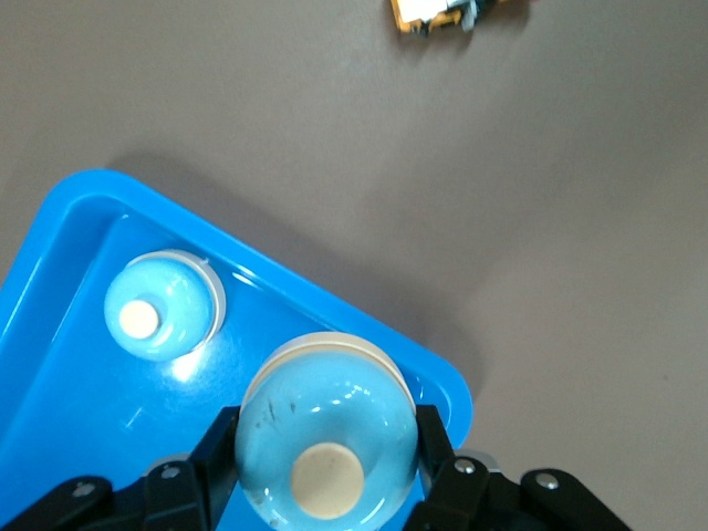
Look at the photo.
1. Which is further into the scene, the spot at 128,491 or the spot at 259,17?
the spot at 259,17
2. Which is further into the scene, the spot at 233,38 or the spot at 496,444?
the spot at 496,444
3. Report the depth value at the spot at 585,436.
276 millimeters
